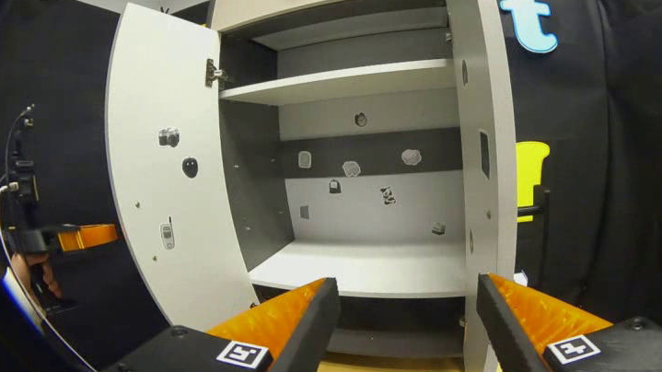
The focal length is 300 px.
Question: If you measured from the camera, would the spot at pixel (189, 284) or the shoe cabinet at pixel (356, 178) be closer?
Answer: the spot at pixel (189, 284)

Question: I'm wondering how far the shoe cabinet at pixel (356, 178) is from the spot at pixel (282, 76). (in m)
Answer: 0.395 m

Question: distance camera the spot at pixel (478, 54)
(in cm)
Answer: 19.8 cm

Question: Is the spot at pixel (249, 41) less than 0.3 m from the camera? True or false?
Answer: false

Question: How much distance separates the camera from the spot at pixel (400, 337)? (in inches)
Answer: 27.9 in

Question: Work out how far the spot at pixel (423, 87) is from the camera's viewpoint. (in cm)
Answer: 61.8 cm

